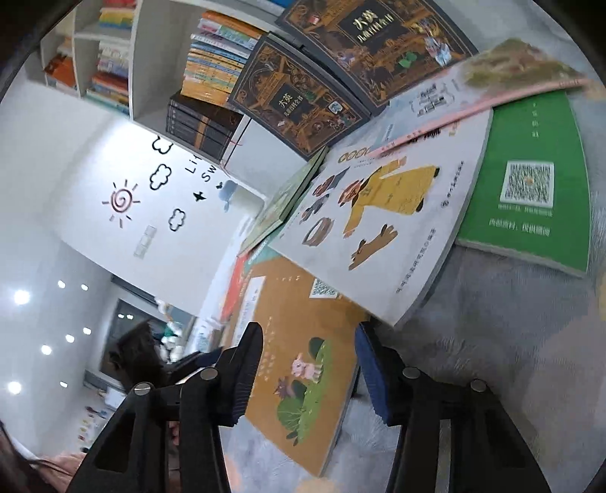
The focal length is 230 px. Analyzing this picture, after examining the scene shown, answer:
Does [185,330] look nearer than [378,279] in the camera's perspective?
No

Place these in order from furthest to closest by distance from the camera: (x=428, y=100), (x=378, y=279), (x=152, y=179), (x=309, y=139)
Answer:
(x=152, y=179), (x=309, y=139), (x=428, y=100), (x=378, y=279)

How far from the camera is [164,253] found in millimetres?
1519

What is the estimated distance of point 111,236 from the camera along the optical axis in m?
1.296

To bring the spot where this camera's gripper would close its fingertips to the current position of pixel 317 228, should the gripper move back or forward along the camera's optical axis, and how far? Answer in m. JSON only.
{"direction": "forward", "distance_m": 0.090}

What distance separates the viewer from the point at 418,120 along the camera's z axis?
0.536 ft

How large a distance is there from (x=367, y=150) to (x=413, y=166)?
104 millimetres

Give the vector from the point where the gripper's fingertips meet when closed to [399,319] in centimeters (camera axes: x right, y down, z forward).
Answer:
(4.2, -1.3, -3.2)

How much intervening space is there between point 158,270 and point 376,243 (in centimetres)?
176.4

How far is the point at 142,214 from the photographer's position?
1437mm

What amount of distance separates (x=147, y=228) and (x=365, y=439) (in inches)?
73.63

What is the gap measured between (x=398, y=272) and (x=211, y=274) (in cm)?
175.8

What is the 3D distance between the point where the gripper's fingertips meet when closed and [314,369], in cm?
3.7

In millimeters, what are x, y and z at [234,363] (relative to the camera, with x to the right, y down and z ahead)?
(-29, 39, 86)

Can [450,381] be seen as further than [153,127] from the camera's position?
No

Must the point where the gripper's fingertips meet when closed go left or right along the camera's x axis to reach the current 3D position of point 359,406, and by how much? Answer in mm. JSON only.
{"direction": "right", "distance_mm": 28}

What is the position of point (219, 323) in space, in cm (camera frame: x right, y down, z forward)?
(-15.5, 10.4, 39.6)

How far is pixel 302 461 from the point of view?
112 millimetres

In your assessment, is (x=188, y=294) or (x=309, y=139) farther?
(x=188, y=294)

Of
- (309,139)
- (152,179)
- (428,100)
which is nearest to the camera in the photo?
(428,100)

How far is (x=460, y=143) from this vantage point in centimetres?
11.1

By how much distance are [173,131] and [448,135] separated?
0.757m

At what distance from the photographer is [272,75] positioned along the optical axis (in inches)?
11.91

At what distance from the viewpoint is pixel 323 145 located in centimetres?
41.9

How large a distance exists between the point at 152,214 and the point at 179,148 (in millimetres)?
639

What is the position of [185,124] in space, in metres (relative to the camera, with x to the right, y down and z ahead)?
(-0.354, -0.419, 0.528)

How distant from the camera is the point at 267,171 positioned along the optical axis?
60.7cm
